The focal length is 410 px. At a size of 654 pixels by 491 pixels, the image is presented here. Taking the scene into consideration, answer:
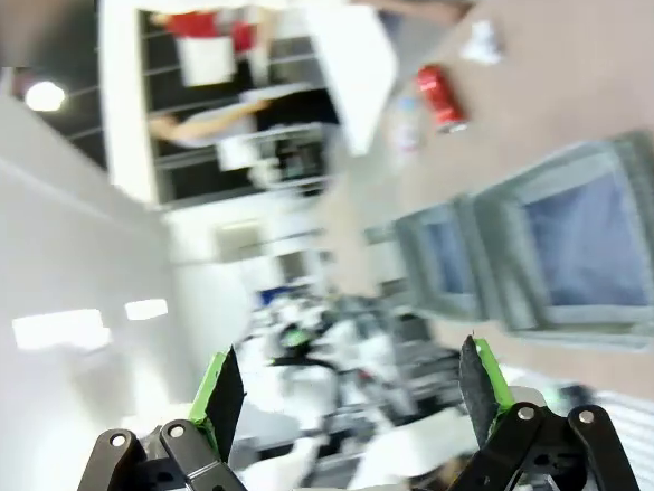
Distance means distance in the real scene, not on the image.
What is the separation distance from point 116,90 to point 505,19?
5.887 metres

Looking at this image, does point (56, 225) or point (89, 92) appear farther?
point (89, 92)

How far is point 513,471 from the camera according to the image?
0.249 ft

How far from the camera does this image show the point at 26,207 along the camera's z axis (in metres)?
2.083

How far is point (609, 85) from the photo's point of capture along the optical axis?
0.355 meters

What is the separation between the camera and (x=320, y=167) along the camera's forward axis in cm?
527.3

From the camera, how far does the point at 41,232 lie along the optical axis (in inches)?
87.71

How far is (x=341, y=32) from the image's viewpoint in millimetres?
1500

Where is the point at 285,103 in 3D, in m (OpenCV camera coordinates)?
(-0.327, -1.125, 3.106)

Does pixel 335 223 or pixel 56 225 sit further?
pixel 56 225

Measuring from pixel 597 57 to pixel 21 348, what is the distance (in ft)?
8.241

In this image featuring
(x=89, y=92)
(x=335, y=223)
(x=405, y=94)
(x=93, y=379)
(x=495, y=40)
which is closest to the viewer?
(x=495, y=40)

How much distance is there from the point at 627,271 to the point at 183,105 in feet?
19.727

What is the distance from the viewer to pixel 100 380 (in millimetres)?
2490

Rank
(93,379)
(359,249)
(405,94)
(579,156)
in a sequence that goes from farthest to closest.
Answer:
1. (93,379)
2. (359,249)
3. (405,94)
4. (579,156)

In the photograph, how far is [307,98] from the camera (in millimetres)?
3138

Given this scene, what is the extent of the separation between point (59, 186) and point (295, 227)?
12.555 ft

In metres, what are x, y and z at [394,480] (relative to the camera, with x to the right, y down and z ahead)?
(0.135, 0.469, 0.719)

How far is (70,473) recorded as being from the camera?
68.00 inches

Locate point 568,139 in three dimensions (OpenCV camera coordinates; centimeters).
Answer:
(30.7, -13.6, 44.6)

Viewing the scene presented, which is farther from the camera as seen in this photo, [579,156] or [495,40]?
[495,40]

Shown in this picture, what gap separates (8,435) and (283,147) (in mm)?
4484

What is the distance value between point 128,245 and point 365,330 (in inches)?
105.54
